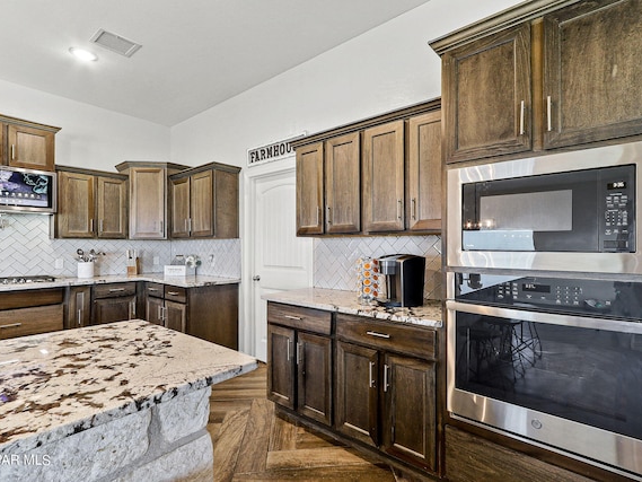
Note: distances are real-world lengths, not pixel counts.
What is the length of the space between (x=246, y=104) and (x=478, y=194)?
326 centimetres

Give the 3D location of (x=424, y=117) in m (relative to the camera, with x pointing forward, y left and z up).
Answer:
(2.23, -0.65, 0.77)

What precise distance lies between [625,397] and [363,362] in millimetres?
1249

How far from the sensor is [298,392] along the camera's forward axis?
2.58 metres

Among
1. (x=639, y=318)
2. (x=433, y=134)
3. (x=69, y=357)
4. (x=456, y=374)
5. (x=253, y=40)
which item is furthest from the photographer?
(x=253, y=40)

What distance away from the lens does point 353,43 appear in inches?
122

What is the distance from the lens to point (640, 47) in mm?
1316

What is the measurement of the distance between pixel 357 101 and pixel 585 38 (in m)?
1.84

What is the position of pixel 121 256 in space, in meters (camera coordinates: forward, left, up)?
(4.80, 2.61, -0.21)

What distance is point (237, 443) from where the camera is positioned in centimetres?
244

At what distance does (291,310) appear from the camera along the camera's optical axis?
263cm

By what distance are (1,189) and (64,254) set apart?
1.03m

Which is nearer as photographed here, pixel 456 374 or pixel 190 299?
pixel 456 374

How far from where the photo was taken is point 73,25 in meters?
2.96

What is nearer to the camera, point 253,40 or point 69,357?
point 69,357

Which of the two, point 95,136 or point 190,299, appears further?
point 95,136

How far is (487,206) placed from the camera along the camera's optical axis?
1700 mm

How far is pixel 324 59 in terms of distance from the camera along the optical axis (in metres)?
3.35

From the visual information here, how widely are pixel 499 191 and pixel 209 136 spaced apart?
401 cm

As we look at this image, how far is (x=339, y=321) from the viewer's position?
2333 millimetres

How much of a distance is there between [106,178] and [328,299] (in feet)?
11.3

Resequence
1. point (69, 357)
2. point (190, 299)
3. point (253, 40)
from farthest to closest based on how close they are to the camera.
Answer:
point (190, 299) > point (253, 40) > point (69, 357)

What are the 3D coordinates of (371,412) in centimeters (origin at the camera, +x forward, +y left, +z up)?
(214, -31, -103)
